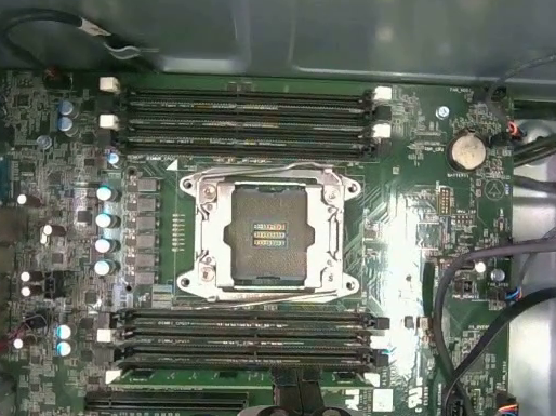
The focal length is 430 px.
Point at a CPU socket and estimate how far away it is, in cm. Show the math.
Pixel: (269, 223)
Endpoints: (195, 232), (342, 232)
Size in the image = 342 - 195 = 147 px
Actual size: about 8.4 cm
Distance from the camera = focal length * actual size / size in the image = 430 * 8.4 / 147 = 24.6 cm
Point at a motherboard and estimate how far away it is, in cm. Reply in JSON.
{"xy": [209, 233], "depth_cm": 23.8}
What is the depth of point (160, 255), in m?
0.244
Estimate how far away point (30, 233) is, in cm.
24.1
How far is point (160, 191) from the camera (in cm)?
24.4
